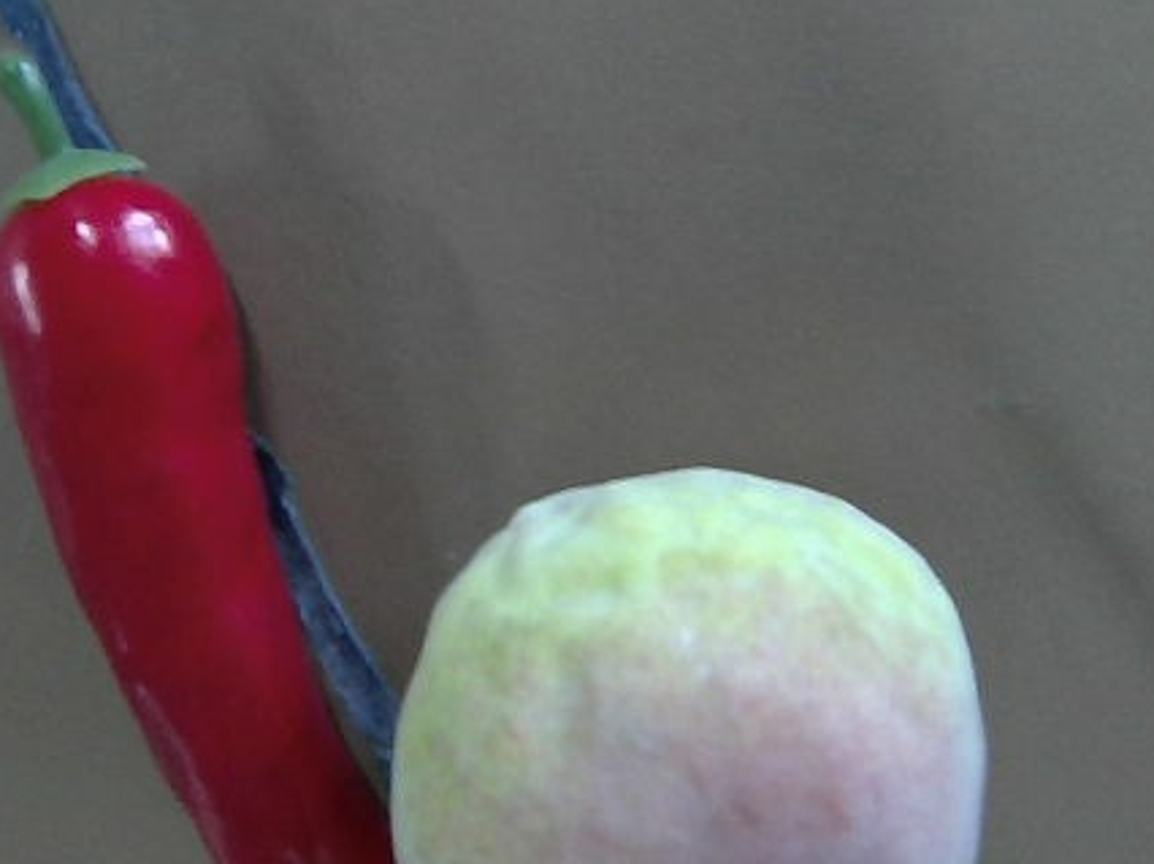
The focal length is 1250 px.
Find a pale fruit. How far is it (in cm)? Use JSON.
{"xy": [692, 692], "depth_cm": 13.1}
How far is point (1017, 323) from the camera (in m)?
0.183
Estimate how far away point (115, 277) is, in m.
0.170
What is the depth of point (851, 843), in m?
0.126
